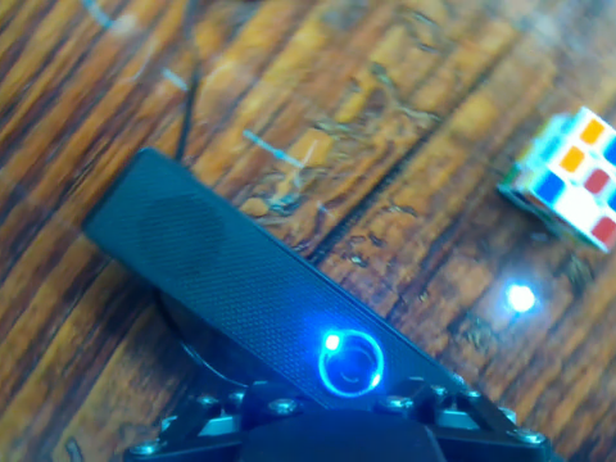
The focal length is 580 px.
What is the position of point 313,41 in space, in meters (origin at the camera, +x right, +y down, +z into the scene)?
(0.004, -0.118, 0.363)

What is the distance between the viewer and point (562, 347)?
37.6 cm

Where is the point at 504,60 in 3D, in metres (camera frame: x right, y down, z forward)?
(0.126, -0.108, 0.362)

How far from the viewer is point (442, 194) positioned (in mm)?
369

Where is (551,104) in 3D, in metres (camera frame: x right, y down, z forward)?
(0.156, -0.081, 0.364)

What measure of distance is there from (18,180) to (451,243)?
0.27 metres

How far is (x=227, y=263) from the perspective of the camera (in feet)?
1.02

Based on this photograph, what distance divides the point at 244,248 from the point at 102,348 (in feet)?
0.44

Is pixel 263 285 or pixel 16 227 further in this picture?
pixel 16 227

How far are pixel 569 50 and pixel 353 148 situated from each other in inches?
5.97

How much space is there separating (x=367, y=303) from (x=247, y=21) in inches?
7.60

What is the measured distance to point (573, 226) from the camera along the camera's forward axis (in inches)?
12.41

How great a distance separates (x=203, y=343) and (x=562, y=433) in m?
0.24

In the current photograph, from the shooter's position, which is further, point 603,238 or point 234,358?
point 234,358

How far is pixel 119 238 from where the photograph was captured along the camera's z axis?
310 millimetres

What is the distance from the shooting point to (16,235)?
372mm

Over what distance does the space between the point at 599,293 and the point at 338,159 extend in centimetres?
19.4

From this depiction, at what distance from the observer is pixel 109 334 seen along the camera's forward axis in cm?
37.7

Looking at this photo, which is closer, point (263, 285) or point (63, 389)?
point (263, 285)

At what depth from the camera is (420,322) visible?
0.38 meters

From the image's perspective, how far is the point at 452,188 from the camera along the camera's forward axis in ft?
1.21
